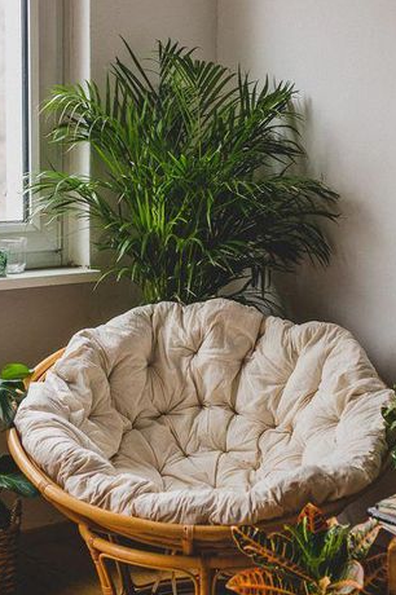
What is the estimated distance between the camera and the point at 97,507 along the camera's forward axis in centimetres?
321

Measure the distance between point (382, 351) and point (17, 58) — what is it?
5.23 ft

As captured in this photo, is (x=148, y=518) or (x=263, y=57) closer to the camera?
(x=148, y=518)

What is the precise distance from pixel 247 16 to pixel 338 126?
635mm

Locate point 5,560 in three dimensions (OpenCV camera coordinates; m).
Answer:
(-0.57, 0.78, 3.67)

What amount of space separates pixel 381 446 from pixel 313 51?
1.47 meters

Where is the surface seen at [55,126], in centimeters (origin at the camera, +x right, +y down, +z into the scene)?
(-50, -60, 432)

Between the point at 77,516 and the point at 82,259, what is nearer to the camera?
the point at 77,516

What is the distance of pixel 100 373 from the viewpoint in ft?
12.3

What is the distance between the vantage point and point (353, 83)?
396cm

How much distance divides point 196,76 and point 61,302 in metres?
0.91

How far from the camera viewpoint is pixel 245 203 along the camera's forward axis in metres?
3.90

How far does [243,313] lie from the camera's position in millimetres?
3909

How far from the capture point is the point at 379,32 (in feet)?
12.6

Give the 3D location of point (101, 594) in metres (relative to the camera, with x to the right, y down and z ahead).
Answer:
(-0.29, 0.91, 3.78)

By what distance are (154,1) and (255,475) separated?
176 centimetres

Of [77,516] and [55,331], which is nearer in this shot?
[77,516]

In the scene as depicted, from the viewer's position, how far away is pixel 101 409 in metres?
3.74

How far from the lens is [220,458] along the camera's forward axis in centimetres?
378

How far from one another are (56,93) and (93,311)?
2.64 feet

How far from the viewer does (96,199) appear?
13.6ft
